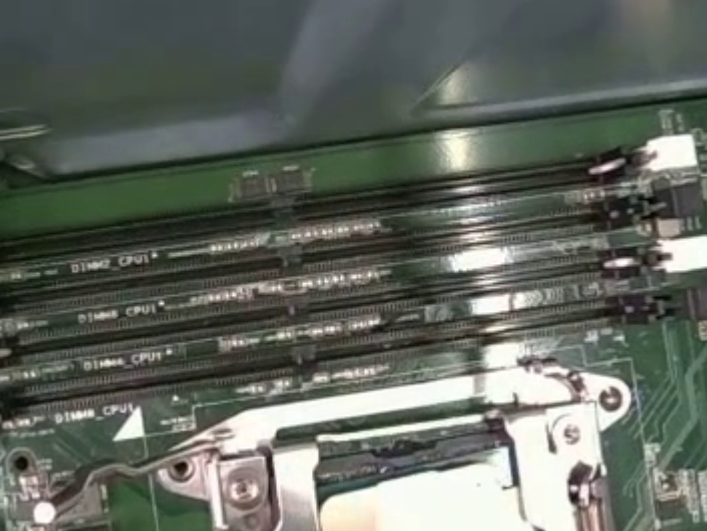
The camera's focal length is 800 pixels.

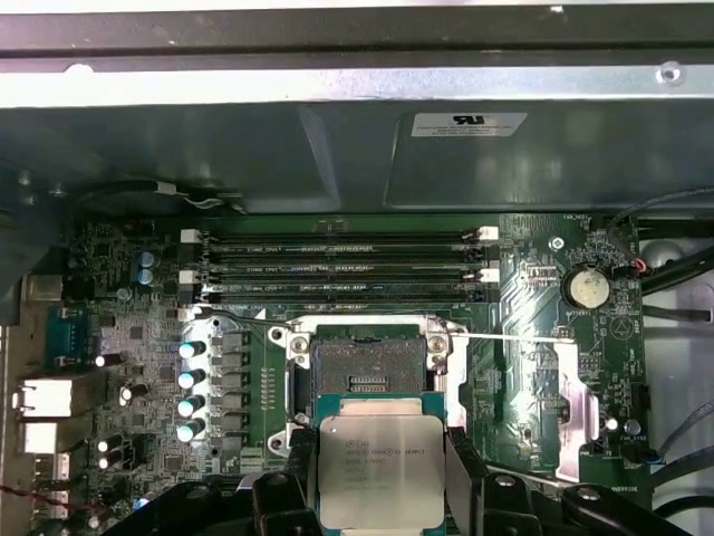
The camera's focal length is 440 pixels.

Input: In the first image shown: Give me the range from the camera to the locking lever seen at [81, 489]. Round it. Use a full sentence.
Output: Relative to the camera, the locking lever seen at [81, 489] sits at a depth of 6 inches.
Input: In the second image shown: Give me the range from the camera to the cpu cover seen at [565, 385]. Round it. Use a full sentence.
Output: Measured from the camera, the cpu cover seen at [565, 385] is 7 inches away.
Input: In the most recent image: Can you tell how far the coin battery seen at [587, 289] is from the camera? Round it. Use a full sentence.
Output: The estimated depth of the coin battery seen at [587, 289] from the camera is 9 inches.
